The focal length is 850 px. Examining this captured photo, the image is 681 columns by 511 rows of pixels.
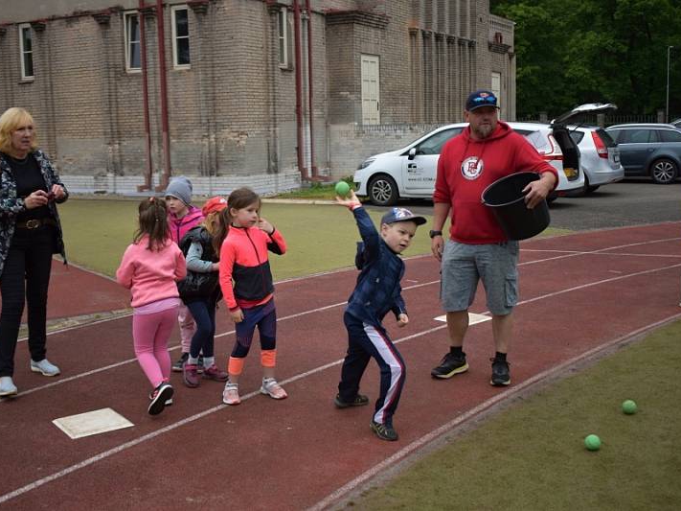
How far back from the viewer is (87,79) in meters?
23.9

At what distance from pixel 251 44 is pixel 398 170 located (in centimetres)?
568

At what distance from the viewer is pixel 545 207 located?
6.05 m

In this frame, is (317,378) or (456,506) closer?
(456,506)

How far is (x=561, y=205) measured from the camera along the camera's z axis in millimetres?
18442

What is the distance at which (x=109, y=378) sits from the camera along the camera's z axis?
669 centimetres

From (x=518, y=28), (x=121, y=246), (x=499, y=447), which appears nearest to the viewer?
(x=499, y=447)

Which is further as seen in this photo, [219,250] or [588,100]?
[588,100]

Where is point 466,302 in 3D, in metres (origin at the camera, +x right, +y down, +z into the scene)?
(0.94, 0.35, 6.31)

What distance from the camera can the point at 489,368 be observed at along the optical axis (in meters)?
6.77

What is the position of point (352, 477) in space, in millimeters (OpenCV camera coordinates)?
(69, 1234, 4705)

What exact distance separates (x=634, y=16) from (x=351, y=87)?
3574 centimetres

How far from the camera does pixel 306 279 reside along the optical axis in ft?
35.4

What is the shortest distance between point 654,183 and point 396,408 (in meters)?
20.5

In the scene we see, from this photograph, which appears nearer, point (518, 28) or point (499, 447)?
point (499, 447)

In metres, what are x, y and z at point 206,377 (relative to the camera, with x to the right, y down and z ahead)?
(-1.06, 0.97, 6.70)

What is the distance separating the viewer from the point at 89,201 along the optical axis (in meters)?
22.6

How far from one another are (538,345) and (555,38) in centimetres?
5389

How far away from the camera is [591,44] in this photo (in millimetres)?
54328

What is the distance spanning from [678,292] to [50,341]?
6699 mm

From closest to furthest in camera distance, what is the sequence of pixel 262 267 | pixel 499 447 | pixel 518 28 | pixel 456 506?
pixel 456 506
pixel 499 447
pixel 262 267
pixel 518 28

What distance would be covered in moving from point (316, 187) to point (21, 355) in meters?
16.7

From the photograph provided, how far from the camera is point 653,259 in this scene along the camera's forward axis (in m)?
11.8
